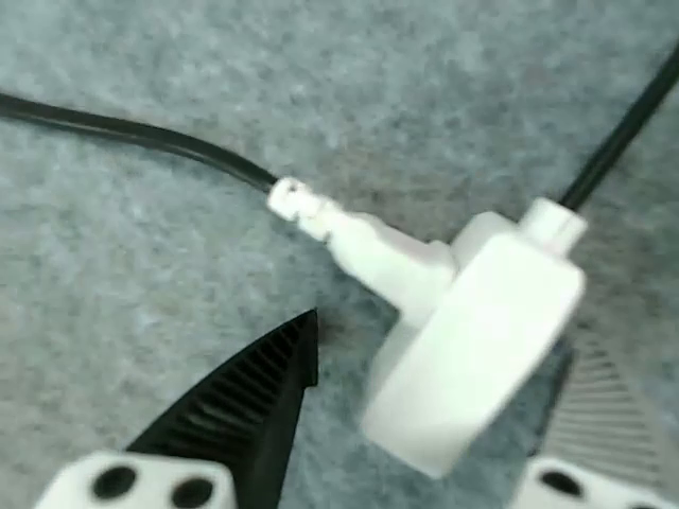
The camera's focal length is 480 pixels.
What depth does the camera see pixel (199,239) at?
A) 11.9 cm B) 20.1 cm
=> A
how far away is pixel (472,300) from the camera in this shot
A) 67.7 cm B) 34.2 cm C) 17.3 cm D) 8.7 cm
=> D
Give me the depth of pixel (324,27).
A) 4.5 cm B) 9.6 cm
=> B
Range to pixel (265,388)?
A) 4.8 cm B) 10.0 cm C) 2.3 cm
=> B
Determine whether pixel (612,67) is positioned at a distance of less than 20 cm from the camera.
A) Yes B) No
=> A
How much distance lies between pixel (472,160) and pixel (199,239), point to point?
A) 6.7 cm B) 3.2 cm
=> A
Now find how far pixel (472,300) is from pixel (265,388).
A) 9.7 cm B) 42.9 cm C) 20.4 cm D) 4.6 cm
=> D
